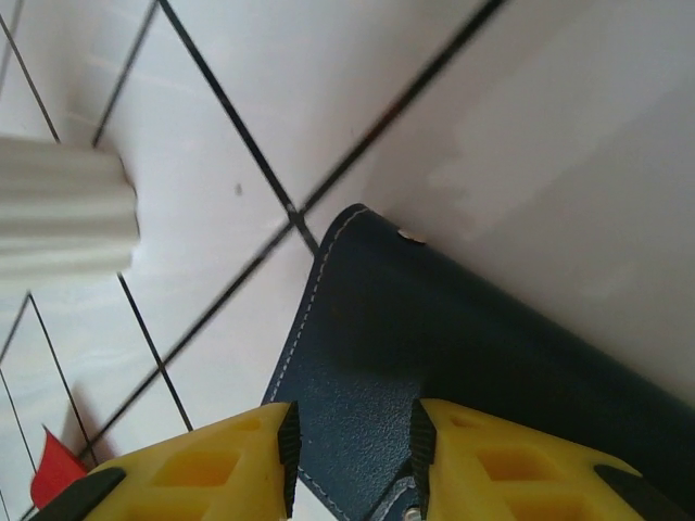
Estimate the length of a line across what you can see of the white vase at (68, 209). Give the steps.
Actual size ~ 5.1 cm
Opposite edges: (68, 147), (68, 281)
Size in pixels = 281 - 147 = 134 px
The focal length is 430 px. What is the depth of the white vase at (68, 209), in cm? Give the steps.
Depth = focal length * actual size / size in pixels = 430 * 5.1 / 134 = 16.4 cm
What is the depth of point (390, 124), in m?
0.104
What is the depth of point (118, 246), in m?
0.171
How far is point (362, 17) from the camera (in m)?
0.105
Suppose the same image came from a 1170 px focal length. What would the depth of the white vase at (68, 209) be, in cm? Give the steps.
Depth = focal length * actual size / size in pixels = 1170 * 5.1 / 134 = 44.5 cm
